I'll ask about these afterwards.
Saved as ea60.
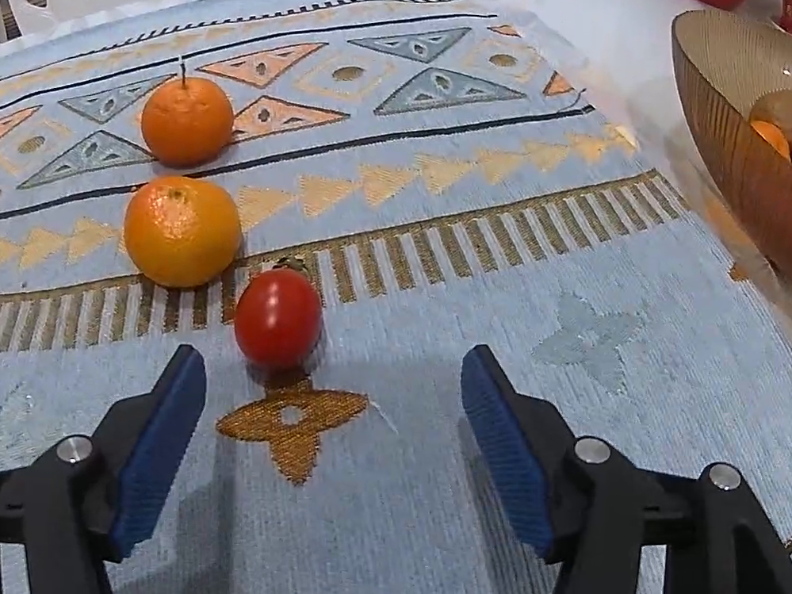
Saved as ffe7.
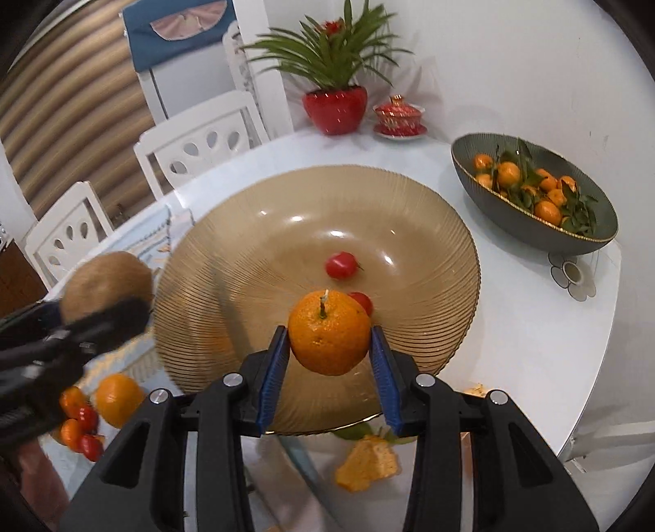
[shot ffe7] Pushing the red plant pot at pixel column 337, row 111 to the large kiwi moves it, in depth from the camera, closer
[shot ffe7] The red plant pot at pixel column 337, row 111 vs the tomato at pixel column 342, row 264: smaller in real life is the tomato.
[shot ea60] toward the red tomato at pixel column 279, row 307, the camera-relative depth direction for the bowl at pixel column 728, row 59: closer
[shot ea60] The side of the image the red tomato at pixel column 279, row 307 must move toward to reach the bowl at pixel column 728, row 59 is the right.
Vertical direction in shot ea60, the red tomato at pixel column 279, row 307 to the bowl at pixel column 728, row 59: up.
